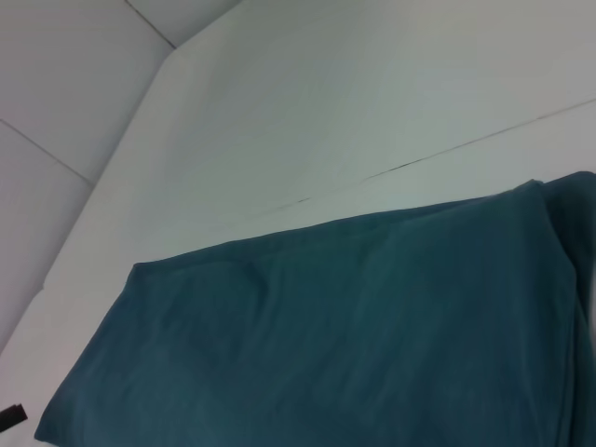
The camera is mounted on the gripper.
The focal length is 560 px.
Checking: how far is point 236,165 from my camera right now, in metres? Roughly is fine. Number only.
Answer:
0.69
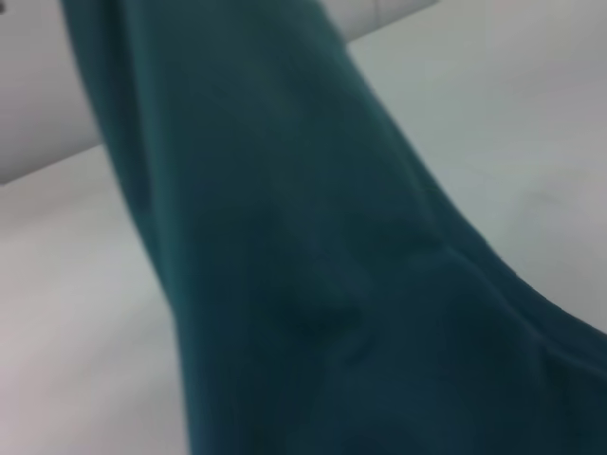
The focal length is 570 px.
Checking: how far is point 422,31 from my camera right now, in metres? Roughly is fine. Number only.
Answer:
0.74
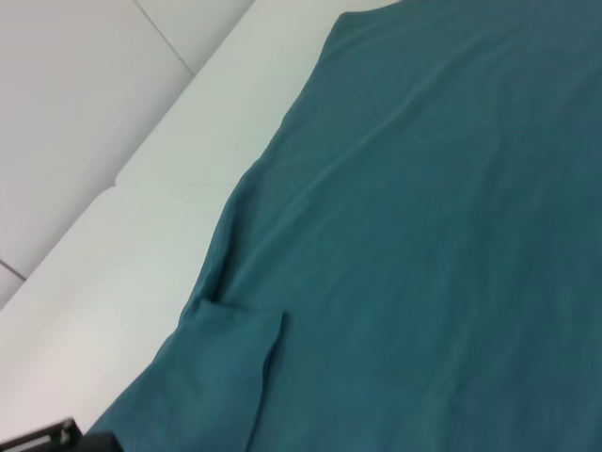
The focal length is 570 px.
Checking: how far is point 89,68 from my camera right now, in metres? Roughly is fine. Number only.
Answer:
0.75
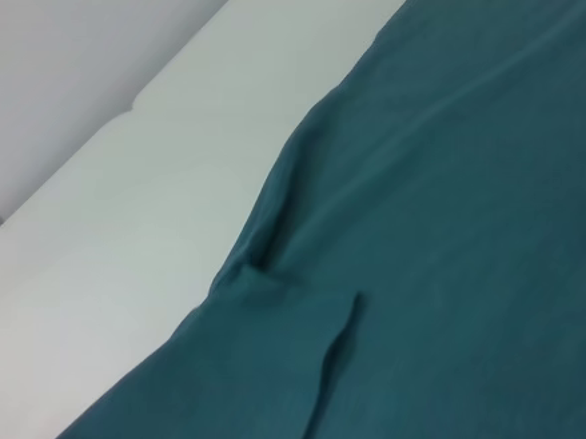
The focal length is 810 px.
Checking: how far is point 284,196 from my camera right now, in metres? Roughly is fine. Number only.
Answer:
0.51
